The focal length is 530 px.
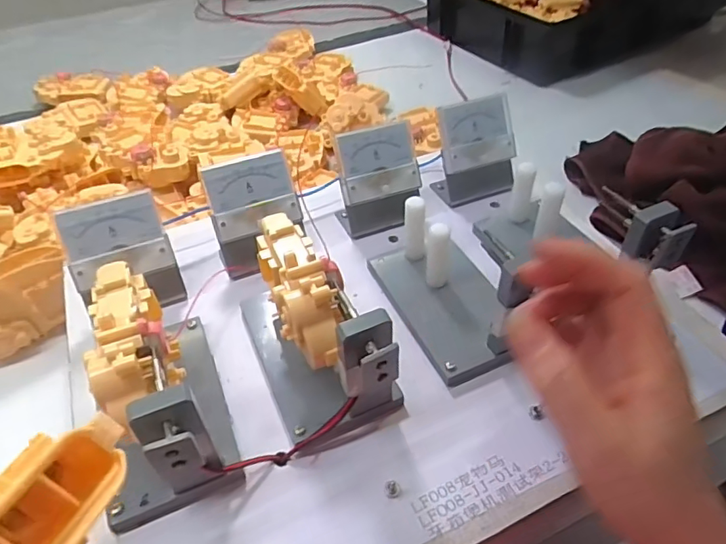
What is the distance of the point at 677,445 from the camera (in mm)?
215

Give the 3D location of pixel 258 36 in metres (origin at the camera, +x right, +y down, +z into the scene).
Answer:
(-0.196, -0.442, 0.977)

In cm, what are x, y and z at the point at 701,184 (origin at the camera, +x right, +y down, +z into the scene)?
(31.6, -8.2, 48.4)

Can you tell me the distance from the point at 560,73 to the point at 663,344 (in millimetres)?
665

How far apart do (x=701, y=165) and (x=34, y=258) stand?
2.002ft

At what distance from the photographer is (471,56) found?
2.688ft

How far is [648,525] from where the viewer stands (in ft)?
0.716

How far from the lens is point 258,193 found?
0.389 meters

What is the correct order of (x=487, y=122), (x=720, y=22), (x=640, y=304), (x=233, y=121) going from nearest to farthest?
1. (x=640, y=304)
2. (x=487, y=122)
3. (x=233, y=121)
4. (x=720, y=22)

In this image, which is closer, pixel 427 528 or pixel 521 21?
pixel 427 528

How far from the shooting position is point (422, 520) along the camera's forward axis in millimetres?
273

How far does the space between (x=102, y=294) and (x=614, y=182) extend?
474mm

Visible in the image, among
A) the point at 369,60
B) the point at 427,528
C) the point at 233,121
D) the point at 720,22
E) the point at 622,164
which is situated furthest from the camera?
the point at 720,22

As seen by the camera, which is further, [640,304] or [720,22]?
[720,22]

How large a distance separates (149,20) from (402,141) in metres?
0.769

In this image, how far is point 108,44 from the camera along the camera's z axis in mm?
922

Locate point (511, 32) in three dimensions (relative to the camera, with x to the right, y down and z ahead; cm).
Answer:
(21.8, -35.2, 76.0)

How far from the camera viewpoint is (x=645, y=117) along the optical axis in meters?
0.634

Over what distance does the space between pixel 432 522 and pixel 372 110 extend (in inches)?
17.26

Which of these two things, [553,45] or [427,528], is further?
[553,45]

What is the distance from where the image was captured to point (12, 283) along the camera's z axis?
407 millimetres

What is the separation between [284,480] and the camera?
291 millimetres

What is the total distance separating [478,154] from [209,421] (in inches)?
11.55
